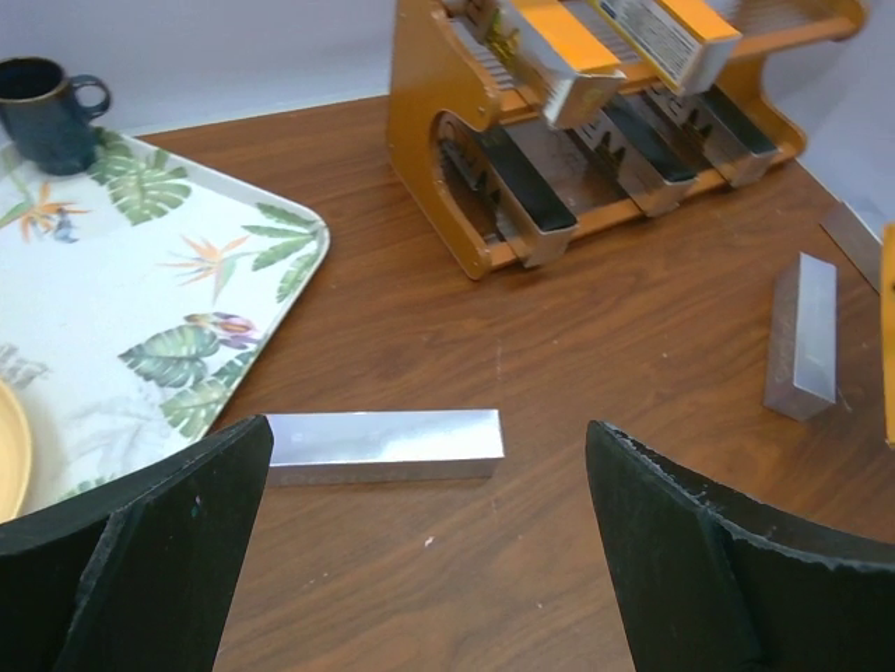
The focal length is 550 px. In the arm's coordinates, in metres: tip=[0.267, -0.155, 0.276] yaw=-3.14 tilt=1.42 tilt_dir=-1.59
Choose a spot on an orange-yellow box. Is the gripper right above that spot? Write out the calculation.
Orange-yellow box: at (678, 35)
Going straight down, the gripper lands at: (385, 586)
Gap right in the image ≈ 0.196 m
Gap up in the image ≈ 0.371 m
Image right, in the arm's axes = (cos(yaw), sin(yaw)) = (cos(-3.14), sin(-3.14)) = (-1.000, -0.002)
Image up, in the arm's axes = (-sin(yaw), cos(yaw)) = (0.002, -1.000)
Move = gap right × image right + gap up × image up = 0.196 × (-1.000, -0.002) + 0.371 × (0.002, -1.000) = (-0.195, -0.371) m
Goal = tip + move = (0.267, -0.155) + (-0.195, -0.371) = (0.072, -0.526) m
Length of the move = √((-0.195)² + (-0.371)²) = 0.419 m
Lined up (within 0.02 m)? 0.419 ≥ 0.02, so no
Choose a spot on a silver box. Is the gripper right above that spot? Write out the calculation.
Silver box: at (322, 448)
Going straight down, the gripper lands at: (385, 586)
Gap right in the image ≈ -0.049 m
Gap up in the image ≈ 0.077 m
Image right, in the arm's axes = (cos(yaw), sin(yaw)) = (cos(-3.14), sin(-3.14)) = (-1.000, -0.002)
Image up, in the arm's axes = (-sin(yaw), cos(yaw)) = (0.002, -1.000)
Move = gap right × image right + gap up × image up = -0.049 × (-1.000, -0.002) + 0.077 × (0.002, -1.000) = (0.049, -0.077) m
Goal = tip + move = (0.267, -0.155) + (0.049, -0.077) = (0.316, -0.232) m
Length of the move = √(0.049² + (-0.077)²) = 0.091 m
Lined up (within 0.02 m)? 0.091 ≥ 0.02, so no
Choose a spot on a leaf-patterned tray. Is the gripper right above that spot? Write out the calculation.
Leaf-patterned tray: at (154, 269)
Going straight down, the gripper lands at: (385, 586)
Gap right in the image ≈ -0.211 m
Gap up in the image ≈ 0.238 m
Image right, in the arm's axes = (cos(yaw), sin(yaw)) = (cos(-3.14), sin(-3.14)) = (-1.000, -0.002)
Image up, in the arm's axes = (-sin(yaw), cos(yaw)) = (0.002, -1.000)
Move = gap right × image right + gap up × image up = -0.211 × (-1.000, -0.002) + 0.238 × (0.002, -1.000) = (0.211, -0.238) m
Goal = tip + move = (0.267, -0.155) + (0.211, -0.238) = (0.478, -0.393) m
Length of the move = √(0.211² + (-0.238)²) = 0.318 m
Lined up (within 0.02 m)? 0.318 ≥ 0.02, so no
